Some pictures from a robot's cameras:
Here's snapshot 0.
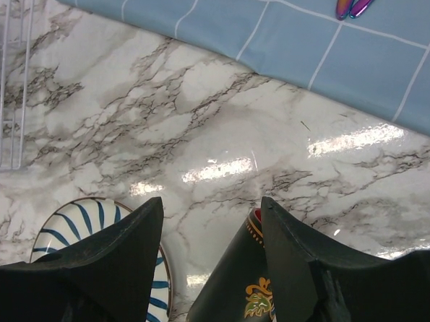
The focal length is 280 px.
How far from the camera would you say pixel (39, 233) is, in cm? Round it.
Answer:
36 cm
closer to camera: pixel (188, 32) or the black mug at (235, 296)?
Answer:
the black mug at (235, 296)
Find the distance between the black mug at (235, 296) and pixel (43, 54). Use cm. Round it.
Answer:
41 cm
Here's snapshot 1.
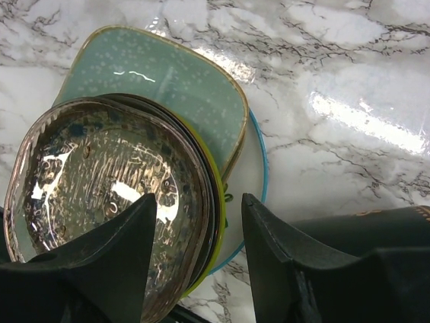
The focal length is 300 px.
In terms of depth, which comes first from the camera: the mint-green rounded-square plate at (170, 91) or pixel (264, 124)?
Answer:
the mint-green rounded-square plate at (170, 91)
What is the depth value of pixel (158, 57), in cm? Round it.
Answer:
21 cm
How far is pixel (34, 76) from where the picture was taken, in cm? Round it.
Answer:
29 cm
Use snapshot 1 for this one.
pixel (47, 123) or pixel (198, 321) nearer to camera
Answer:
pixel (47, 123)
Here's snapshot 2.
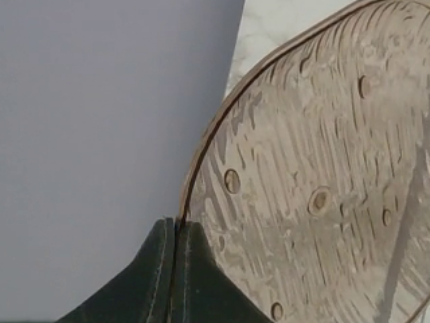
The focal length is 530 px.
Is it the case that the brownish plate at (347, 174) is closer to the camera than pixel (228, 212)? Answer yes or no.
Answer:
no
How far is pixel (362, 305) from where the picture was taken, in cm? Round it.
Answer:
20 cm
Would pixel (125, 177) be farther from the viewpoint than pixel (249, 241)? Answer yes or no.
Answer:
yes
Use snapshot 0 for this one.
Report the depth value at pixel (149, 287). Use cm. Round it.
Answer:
12 cm
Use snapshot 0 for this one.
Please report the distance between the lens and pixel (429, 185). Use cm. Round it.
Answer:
25 cm
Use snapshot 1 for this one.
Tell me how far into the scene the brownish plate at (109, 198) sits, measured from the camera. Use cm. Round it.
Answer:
21 cm
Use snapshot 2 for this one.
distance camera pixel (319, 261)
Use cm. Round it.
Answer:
18 cm
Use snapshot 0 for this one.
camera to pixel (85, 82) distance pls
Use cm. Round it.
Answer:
38 cm
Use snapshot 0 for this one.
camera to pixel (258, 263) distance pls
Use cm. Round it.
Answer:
19 cm
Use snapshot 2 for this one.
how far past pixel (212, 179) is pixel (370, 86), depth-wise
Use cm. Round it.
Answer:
4 cm
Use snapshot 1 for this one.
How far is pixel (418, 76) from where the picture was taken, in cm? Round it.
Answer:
23 cm
